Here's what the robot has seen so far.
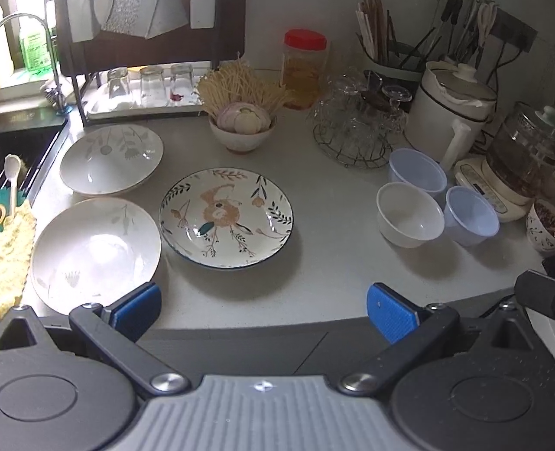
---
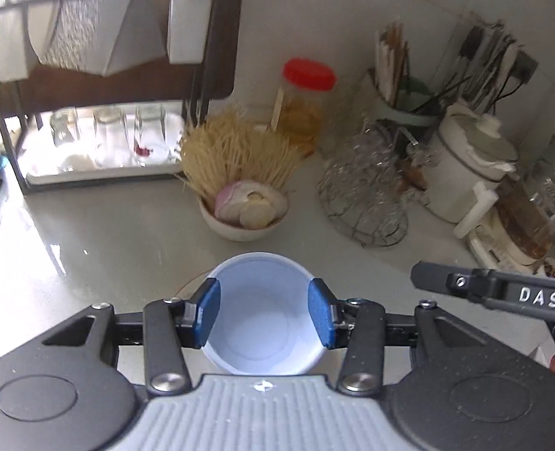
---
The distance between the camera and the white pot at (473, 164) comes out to 49.9 cm.
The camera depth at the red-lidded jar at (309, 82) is 49.3 cm.
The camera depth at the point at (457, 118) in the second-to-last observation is 55.9 cm.
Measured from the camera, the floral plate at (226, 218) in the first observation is 46.5 cm away.
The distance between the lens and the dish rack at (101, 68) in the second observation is 32.0 cm.
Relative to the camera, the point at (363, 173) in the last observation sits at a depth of 45.2 cm.
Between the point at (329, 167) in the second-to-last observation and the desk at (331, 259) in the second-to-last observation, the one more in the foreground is the desk at (331, 259) in the second-to-last observation.
